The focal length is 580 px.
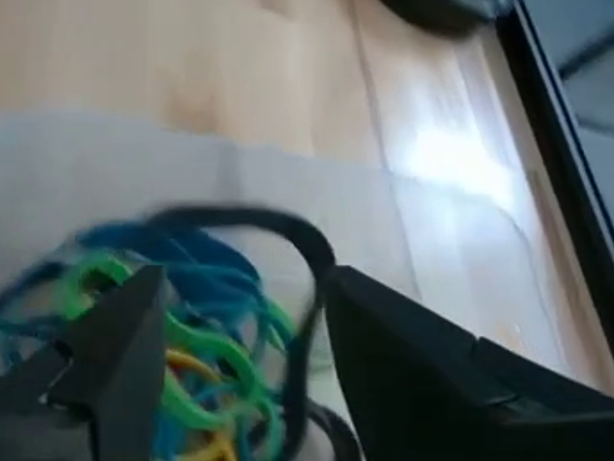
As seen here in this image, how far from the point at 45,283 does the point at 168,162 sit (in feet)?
0.282

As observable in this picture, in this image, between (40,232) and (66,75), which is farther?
(66,75)

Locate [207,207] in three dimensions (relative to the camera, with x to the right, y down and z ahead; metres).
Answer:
(-0.045, -0.010, 0.257)

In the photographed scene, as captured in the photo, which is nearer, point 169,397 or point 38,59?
point 169,397

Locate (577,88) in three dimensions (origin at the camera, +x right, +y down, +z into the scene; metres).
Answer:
(0.999, -0.539, 2.341)

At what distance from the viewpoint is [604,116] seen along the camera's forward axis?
7.684 feet

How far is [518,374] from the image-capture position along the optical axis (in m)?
0.074

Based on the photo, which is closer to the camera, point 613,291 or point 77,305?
point 77,305

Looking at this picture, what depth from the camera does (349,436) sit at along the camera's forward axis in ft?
0.739

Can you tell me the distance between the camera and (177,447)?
0.524ft

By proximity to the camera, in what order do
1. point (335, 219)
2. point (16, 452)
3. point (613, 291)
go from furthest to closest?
point (613, 291), point (335, 219), point (16, 452)

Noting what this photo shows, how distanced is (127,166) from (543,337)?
24.2 centimetres

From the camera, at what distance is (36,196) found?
0.708 ft

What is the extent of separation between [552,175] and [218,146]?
9.48 inches

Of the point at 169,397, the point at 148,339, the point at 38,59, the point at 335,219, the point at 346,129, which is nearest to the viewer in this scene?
the point at 148,339

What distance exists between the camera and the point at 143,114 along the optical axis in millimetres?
258

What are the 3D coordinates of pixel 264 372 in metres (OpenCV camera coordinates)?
(-0.017, 0.053, 0.218)

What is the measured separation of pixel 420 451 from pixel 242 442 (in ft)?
0.357

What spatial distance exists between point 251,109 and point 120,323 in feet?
0.765

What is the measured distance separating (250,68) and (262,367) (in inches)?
6.44

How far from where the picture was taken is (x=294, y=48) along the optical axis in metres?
0.332

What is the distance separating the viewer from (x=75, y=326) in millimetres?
73

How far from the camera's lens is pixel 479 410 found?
0.067m
